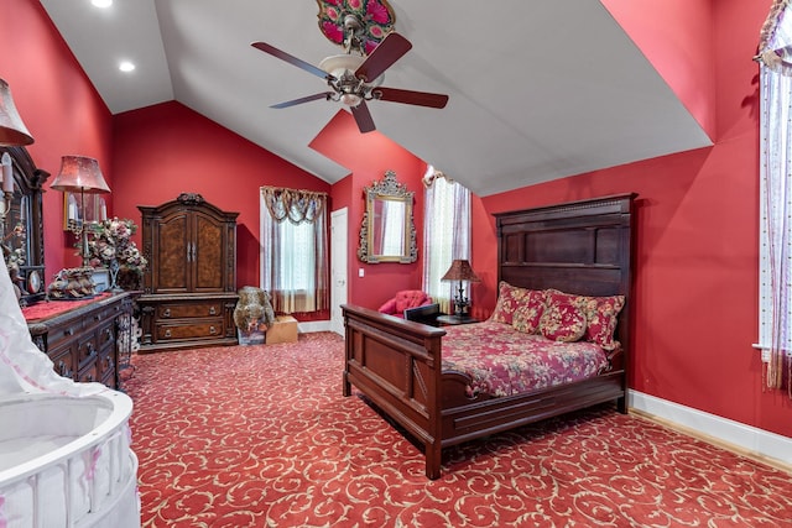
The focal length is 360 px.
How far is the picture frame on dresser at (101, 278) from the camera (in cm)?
374.5
